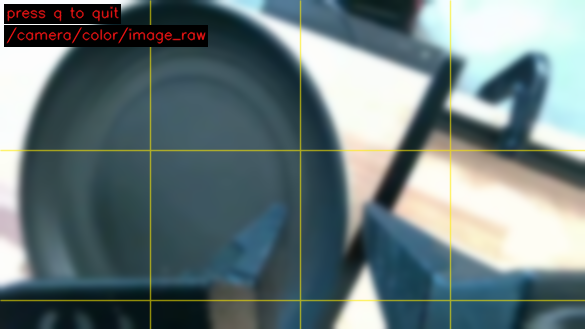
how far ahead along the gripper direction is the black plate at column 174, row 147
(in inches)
3.2
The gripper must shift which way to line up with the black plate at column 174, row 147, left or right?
left
